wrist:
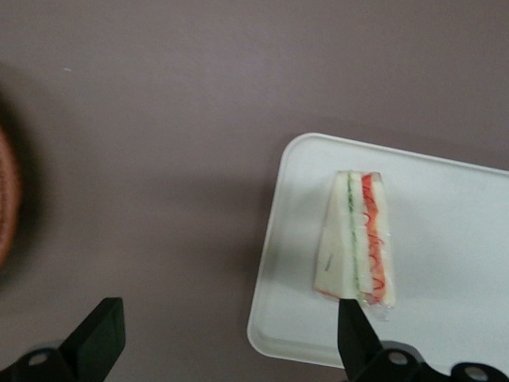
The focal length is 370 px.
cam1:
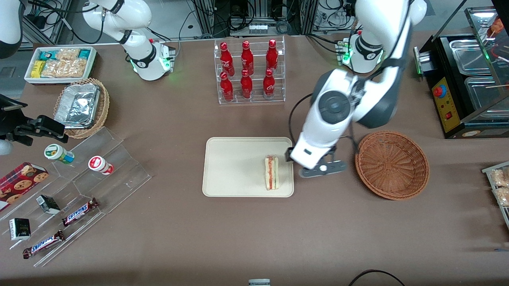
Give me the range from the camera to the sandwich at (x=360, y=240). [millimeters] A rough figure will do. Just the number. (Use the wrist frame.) 360
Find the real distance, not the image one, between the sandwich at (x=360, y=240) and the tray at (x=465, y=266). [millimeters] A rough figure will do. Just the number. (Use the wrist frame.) 154
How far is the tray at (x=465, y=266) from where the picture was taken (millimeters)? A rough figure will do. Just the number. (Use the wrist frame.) 415
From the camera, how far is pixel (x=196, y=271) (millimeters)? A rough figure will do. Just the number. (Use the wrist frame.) 423
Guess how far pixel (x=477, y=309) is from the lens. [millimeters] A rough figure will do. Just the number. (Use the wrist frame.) 424
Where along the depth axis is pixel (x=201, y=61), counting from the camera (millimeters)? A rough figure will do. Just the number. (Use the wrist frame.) 380
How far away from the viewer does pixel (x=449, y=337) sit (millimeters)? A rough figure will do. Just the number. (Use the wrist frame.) 431
